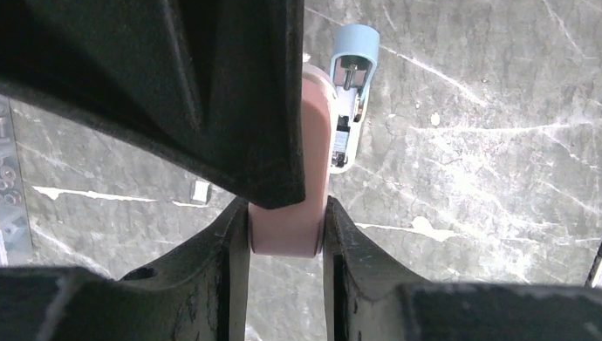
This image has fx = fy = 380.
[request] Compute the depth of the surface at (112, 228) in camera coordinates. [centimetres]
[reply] 30.6 cm
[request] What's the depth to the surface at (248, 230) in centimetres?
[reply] 11.0 cm
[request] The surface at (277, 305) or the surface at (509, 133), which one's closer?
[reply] the surface at (509, 133)
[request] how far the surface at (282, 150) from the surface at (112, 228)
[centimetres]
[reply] 26.9 cm
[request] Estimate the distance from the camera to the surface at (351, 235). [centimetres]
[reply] 10.2 cm
